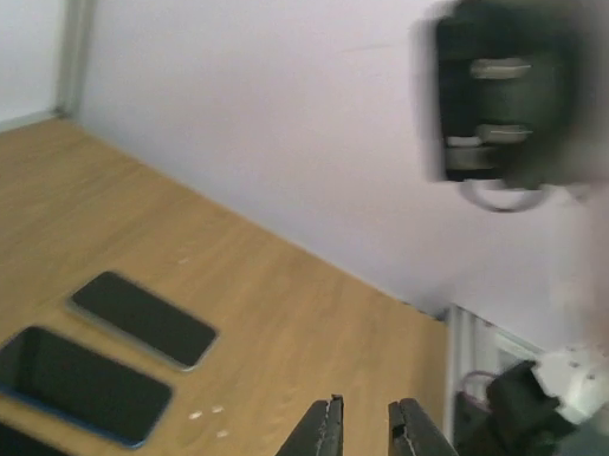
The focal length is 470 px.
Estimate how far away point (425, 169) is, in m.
0.71
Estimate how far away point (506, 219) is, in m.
0.72
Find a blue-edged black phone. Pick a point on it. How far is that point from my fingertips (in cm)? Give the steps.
Where the fingertips would meet: at (365, 427), depth: about 9.5 cm
Blue-edged black phone: at (40, 367), depth: about 40.0 cm
Ahead = object depth - fingertip depth = 40.0 - 9.5 = 30.5 cm
Right of the fingertips: about -28.0 cm
Down from the fingertips: about 5.9 cm
Straight-line distance = sqrt(ahead^2 + right^2 + down^2) = sqrt(30.5^2 + (-28.0)^2 + 5.9^2) = 41.8 cm
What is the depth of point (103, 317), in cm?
46.7
